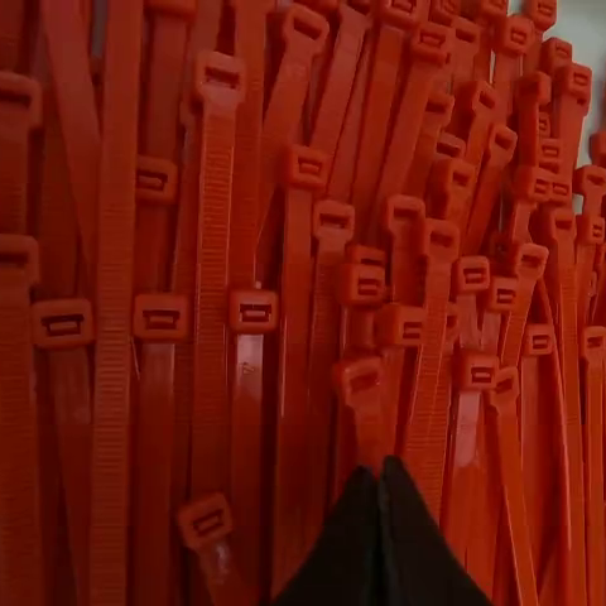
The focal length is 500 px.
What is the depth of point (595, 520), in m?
0.137
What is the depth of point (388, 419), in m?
0.106
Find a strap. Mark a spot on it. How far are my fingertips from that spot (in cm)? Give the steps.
Where the fingertips would meet: at (378, 486), depth ~ 9.5 cm
Strap: at (6, 97), depth ~ 8.2 cm
Forward = object depth - fingertip depth = 8.2 - 9.5 = -1.3 cm
Right of the fingertips ~ -6.2 cm
Down from the fingertips ~ -7.0 cm
Total distance = sqrt(forward**2 + right**2 + down**2) = sqrt((-1.3)**2 + (-6.2)**2 + (-7.0)**2) = 9.4 cm
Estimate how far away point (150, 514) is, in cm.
8.9
